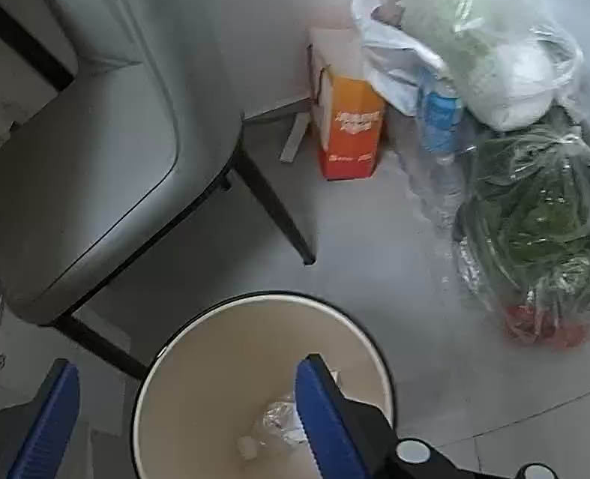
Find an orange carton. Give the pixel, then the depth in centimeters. (351, 121), 87.6 centimetres
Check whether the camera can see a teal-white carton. Nope
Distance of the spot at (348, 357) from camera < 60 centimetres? Yep
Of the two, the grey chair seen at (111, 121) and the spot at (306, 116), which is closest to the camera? The grey chair seen at (111, 121)
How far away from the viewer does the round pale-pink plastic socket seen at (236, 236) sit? No round pale-pink plastic socket in view
